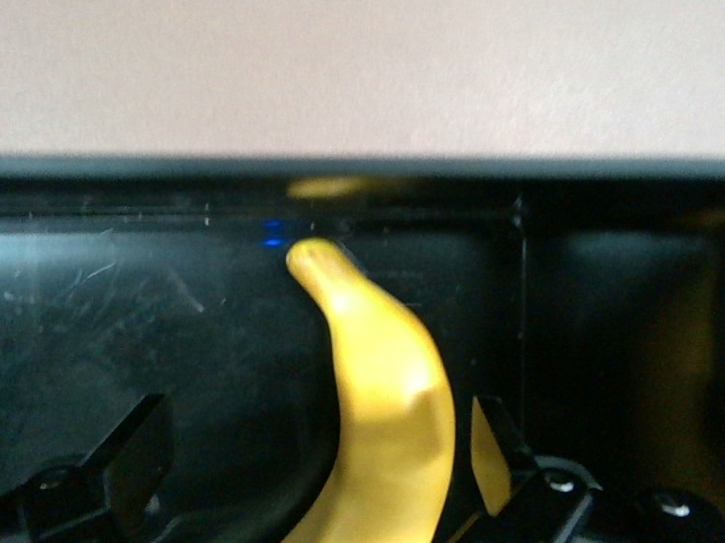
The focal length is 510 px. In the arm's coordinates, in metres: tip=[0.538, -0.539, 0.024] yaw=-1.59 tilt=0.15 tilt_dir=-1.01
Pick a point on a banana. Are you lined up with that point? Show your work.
Banana: pixel (384, 492)
Where the gripper would land: (318, 400)
Error right in the image ≈ 0.018 m
Error up in the image ≈ -0.021 m
Image right, in the arm's axes = (cos(yaw), sin(yaw)) = (cos(-1.59), sin(-1.59)) = (-0.019, -1.000)
Image up, in the arm's axes = (-sin(yaw), cos(yaw)) = (1.000, -0.019)
Move = error right × image right + error up × image up = 0.018 × (-0.019, -1.000) + (-0.021) × (1.000, -0.019) = (-0.021, -0.018) m
New position = tip + move = (0.538, -0.539) + (-0.021, -0.018) = (0.517, -0.557) m
Distance to move = √((-0.021)² + (-0.018)²) = 0.028 m
Lined up (within 0.02 m)? 0.028 ≥ 0.02, so no
